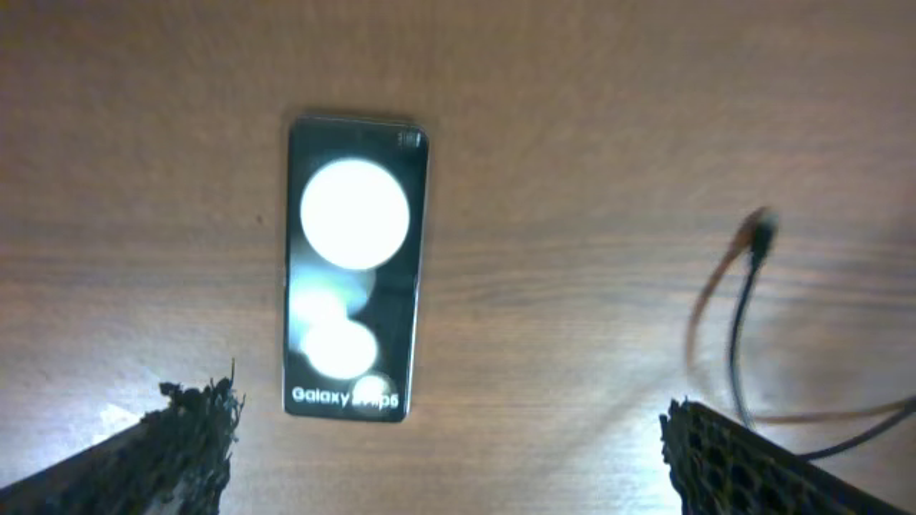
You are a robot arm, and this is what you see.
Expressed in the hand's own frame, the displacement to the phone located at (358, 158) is 51 mm to the left, 14 mm up and 165 mm forward.
